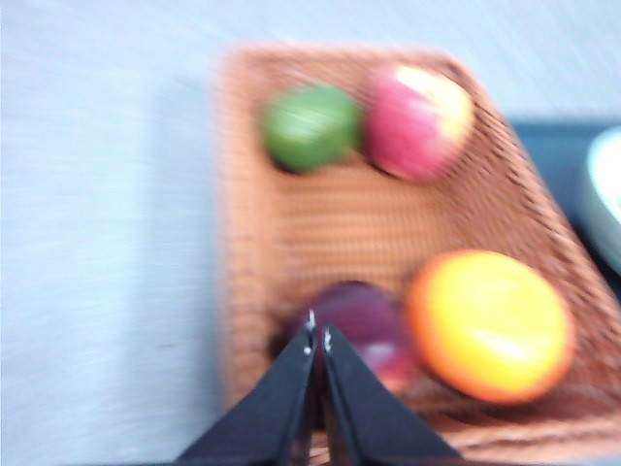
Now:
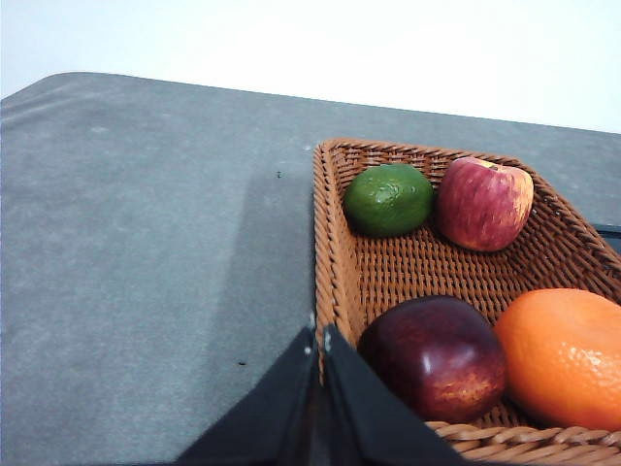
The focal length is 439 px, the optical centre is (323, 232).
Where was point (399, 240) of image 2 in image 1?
[326, 171]
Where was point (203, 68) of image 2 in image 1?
out of view
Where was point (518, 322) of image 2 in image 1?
[428, 299]
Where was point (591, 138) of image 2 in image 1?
out of view
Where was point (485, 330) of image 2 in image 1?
[391, 325]
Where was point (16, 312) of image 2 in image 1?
out of view
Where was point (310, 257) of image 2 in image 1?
hidden
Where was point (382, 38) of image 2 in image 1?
out of view
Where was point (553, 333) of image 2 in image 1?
[458, 314]
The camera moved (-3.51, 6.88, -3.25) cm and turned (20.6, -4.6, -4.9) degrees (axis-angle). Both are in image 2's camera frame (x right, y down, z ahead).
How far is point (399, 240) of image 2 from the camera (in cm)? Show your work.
In image 1: (326, 171)
Lens distortion: small
Corrected for the turn = (326, 171) rotated by (-20.6, 4.6, 4.9) degrees = (360, 333)
Shift in y = 333 − 240 = 93 px
Pixels from centre = 333 − 232 = 101 px
Depth = (focal length × move down − pixels from centre × move ahead) ÷ shift = (439 × 6.88 − 101 × (-3.25)) ÷ 93 = (3020.32 − (-328.25)) ÷ 93 = 3348.57 ÷ 93 = 36.0 cm
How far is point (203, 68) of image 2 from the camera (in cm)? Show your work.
In image 1: out of view, so can't triangulate
Depth ≈ 68.5 cm
